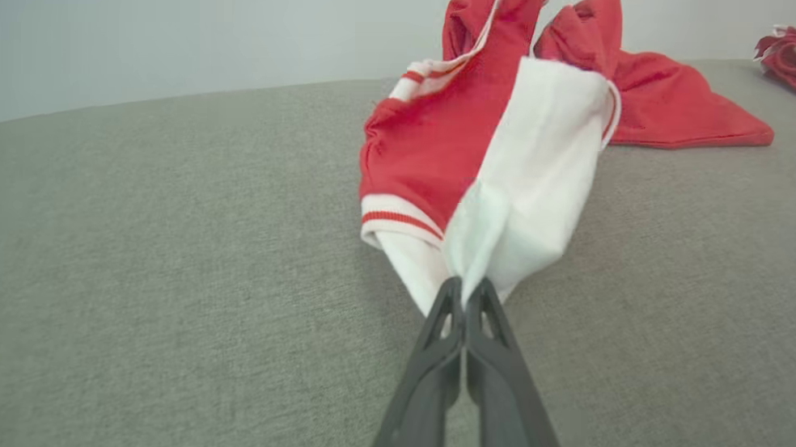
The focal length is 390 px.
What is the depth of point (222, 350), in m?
0.165
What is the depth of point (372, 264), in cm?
20.1
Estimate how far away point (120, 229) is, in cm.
20.6
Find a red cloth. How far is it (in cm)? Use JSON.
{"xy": [675, 116], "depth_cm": 30.6}
